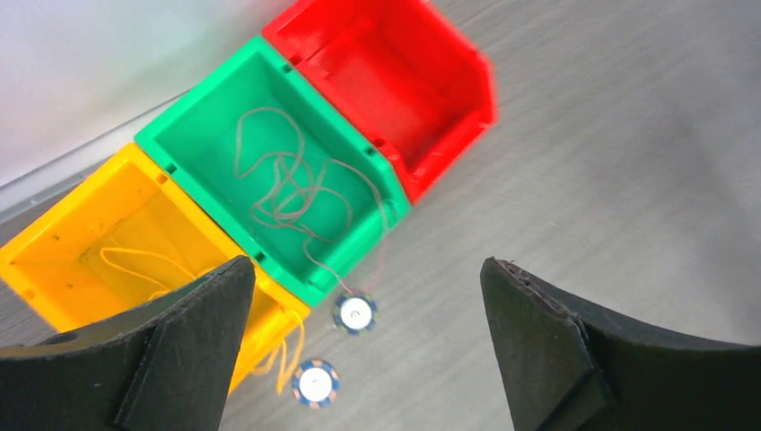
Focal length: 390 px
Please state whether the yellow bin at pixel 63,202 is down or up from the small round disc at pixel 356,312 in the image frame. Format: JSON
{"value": "up"}

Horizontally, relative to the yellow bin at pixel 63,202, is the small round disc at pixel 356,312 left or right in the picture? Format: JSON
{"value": "right"}

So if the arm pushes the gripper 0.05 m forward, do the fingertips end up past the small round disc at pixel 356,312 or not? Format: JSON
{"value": false}

